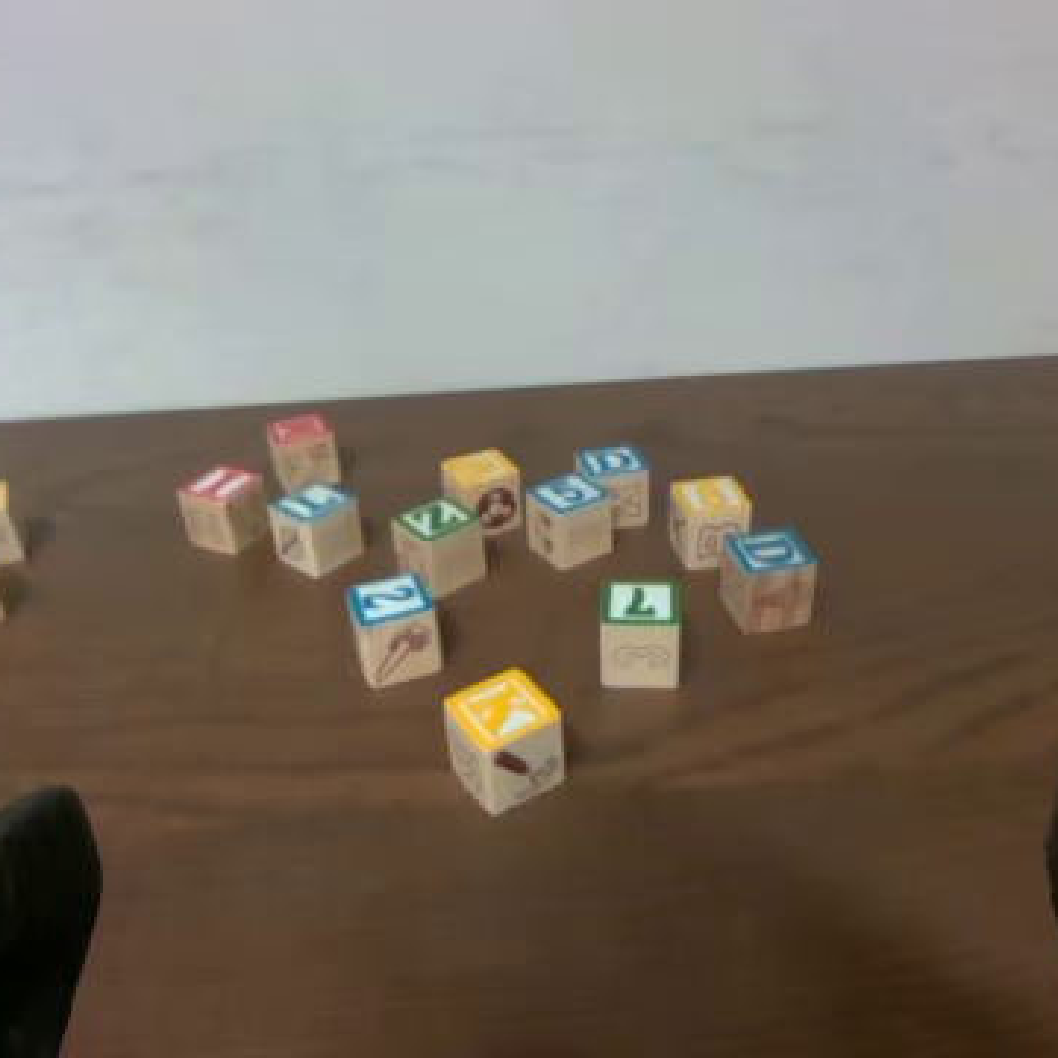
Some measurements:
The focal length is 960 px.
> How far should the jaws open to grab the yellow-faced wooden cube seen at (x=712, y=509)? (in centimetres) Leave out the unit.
3.6
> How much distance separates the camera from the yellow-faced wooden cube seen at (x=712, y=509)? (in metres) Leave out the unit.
0.426
